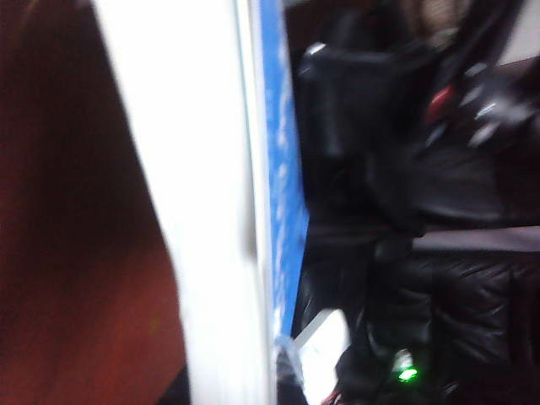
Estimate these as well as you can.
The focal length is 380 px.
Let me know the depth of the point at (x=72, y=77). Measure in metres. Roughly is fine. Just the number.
0.24

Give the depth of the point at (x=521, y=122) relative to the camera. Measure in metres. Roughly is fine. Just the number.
0.26

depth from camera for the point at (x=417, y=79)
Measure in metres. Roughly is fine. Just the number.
0.24

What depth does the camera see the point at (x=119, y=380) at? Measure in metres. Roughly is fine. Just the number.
0.26

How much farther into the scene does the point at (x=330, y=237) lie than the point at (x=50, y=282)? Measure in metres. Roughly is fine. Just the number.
1.12

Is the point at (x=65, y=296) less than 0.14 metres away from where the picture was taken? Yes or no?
no

